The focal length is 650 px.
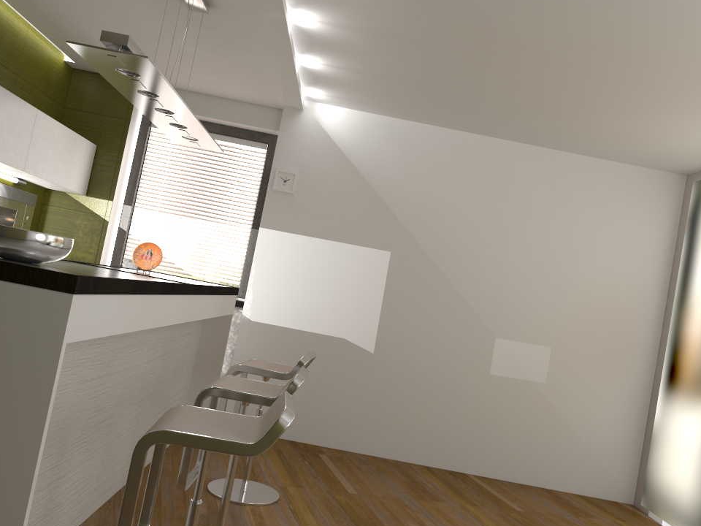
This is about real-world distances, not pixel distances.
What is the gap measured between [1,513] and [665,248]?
512 cm

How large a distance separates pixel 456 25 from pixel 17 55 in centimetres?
314

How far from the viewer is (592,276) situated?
5.34 meters

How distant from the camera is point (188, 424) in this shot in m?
2.00

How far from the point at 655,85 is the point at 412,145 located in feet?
6.79

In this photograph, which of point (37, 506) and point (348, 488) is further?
point (348, 488)

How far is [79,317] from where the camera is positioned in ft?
6.23

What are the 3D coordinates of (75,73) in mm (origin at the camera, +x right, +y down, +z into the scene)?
(-2308, -1591, 5455)

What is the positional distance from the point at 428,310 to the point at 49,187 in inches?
127

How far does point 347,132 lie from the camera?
5.36 m

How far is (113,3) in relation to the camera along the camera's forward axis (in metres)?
3.85

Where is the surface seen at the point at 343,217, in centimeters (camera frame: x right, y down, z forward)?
(-6, -38, 533)

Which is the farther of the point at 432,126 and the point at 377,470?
the point at 432,126

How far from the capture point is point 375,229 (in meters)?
5.32

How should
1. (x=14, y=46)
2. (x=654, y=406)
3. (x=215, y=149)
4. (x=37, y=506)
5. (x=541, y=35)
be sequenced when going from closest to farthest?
(x=37, y=506)
(x=541, y=35)
(x=215, y=149)
(x=14, y=46)
(x=654, y=406)

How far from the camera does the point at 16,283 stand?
1.83m

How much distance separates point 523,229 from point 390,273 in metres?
1.16

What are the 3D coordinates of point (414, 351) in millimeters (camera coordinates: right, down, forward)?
(522, 718, 5281)

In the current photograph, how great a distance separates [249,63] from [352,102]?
39.9 inches

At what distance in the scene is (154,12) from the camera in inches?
152

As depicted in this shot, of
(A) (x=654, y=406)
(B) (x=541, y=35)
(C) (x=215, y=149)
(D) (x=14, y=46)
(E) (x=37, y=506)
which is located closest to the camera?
(E) (x=37, y=506)

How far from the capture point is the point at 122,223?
219 inches

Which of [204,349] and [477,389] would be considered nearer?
[204,349]
